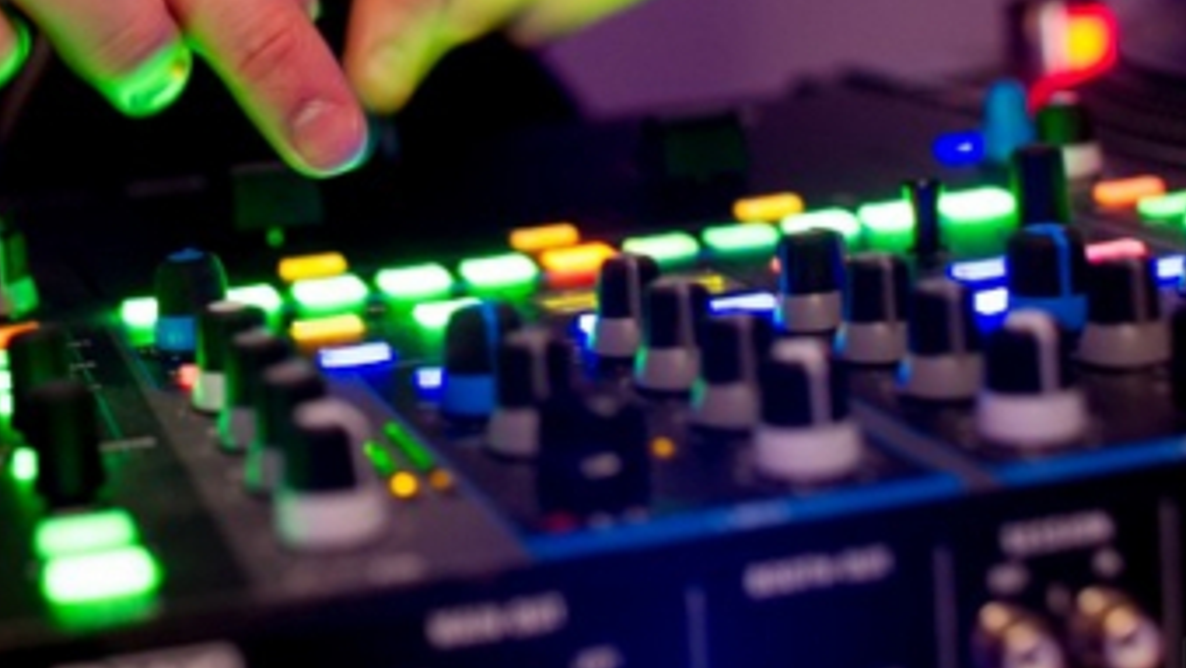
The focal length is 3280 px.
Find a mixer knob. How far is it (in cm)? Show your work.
Pixel: (806, 417)
Edges: (795, 337), (813, 480)
Span in pixels = √((813 - 795)² + (480 - 337)²) = 144 px
Physical span ≈ 2.4 cm
Distance = focal length × physical span / span in pixels = 3280 × 2.4 / 144 = 54.7 cm
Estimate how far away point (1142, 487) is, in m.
0.54
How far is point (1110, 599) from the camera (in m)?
0.54
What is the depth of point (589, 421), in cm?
53.7
